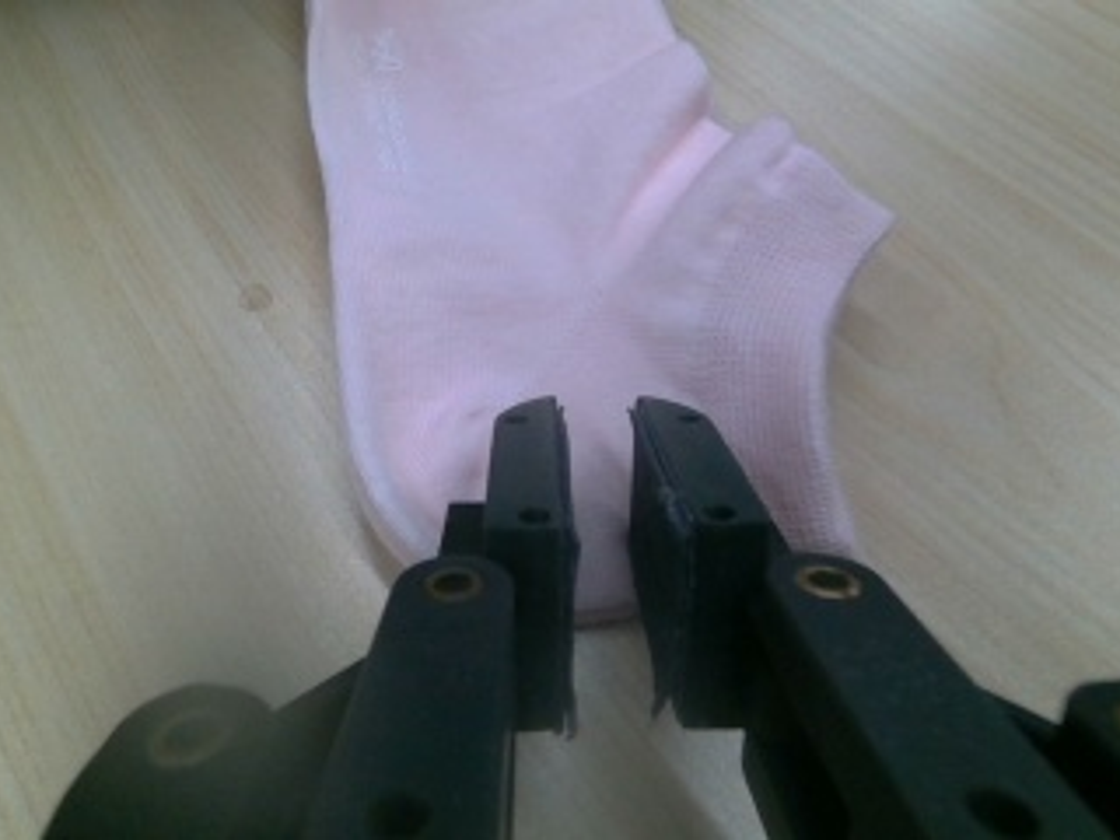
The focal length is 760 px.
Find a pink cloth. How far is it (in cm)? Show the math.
Location: (596, 253)
Endpoints: (337, 309), (834, 309)
Span in pixels = 834 - 337 = 497 px
Actual span ~ 7.9 cm
Distance from the camera = focal length * actual span / span in pixels = 760 * 7.9 / 497 = 12.1 cm
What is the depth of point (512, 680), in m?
0.061
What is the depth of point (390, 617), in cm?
6.4
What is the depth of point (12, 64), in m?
0.169
